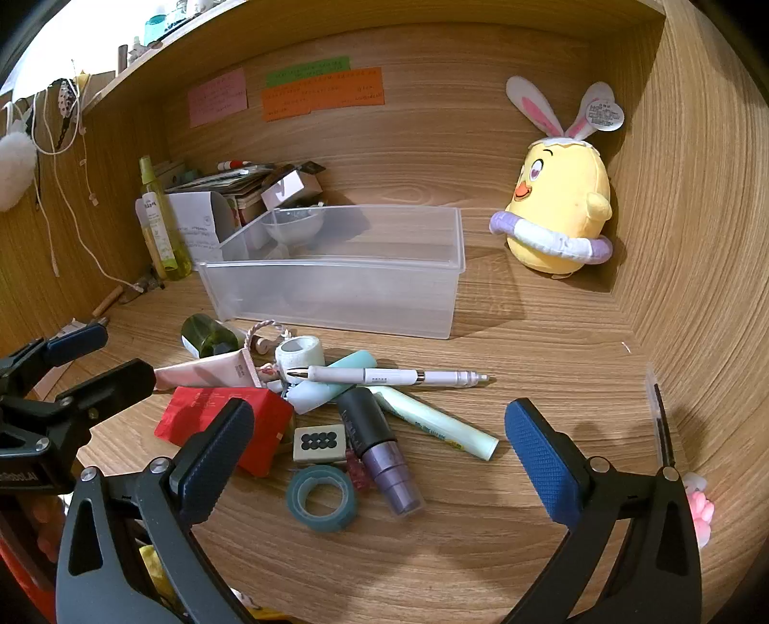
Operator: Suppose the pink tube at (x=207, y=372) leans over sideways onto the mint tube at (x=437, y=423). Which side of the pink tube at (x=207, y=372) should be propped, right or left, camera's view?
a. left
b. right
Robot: b
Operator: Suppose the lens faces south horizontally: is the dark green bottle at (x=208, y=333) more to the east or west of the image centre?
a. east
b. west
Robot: a
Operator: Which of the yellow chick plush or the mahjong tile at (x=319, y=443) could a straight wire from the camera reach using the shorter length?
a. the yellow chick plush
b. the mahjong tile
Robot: b
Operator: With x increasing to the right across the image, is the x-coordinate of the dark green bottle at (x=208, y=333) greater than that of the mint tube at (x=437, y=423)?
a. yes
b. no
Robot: b
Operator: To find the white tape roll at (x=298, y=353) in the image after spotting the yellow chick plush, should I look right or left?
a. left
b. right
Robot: a
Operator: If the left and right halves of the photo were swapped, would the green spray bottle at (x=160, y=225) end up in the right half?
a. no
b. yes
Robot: b
